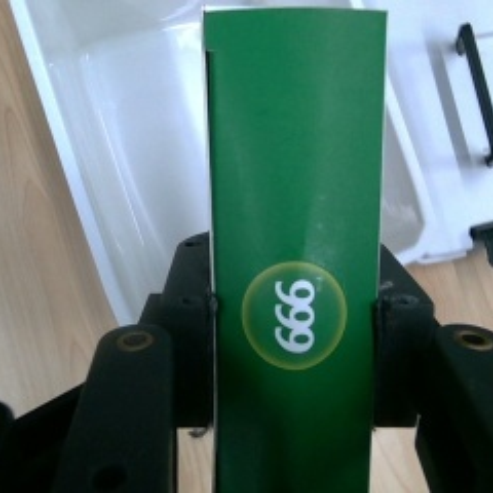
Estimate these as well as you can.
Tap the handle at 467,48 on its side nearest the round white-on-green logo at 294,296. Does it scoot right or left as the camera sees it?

right

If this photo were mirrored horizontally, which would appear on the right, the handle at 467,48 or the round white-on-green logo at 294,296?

the round white-on-green logo

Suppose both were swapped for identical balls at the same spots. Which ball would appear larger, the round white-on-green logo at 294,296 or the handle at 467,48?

the round white-on-green logo

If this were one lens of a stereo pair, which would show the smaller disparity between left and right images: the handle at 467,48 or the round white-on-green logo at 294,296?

the handle

